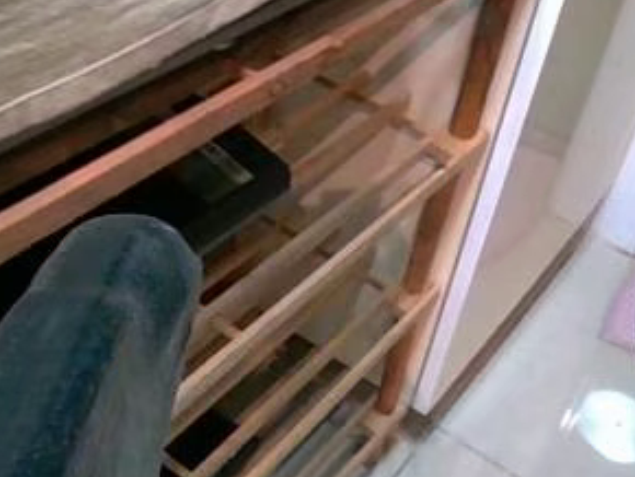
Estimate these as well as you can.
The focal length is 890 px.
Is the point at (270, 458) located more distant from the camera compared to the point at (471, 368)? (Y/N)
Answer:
N
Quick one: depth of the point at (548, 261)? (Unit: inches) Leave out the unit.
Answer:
44.5
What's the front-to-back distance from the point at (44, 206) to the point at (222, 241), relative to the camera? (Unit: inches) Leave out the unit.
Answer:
9.4
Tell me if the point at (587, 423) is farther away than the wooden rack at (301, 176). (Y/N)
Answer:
Y
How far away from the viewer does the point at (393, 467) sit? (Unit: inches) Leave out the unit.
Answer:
39.0
